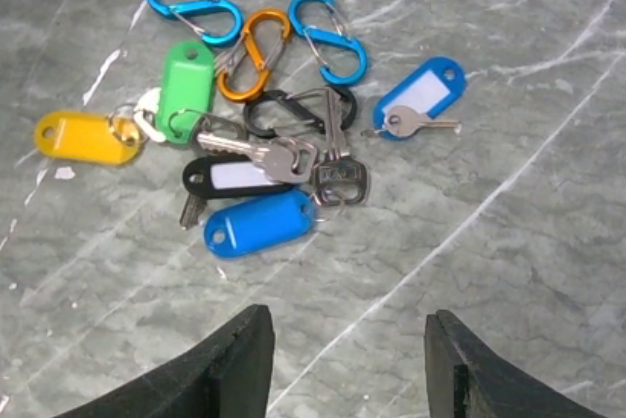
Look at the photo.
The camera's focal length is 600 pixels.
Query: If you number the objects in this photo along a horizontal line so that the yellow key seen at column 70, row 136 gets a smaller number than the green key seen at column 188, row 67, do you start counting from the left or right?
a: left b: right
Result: a
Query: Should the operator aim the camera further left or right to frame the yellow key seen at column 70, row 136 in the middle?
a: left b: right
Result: a
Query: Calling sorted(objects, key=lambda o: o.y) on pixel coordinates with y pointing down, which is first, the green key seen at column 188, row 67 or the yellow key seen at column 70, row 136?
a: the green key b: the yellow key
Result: a
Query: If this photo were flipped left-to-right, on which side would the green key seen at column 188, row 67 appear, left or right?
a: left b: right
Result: b
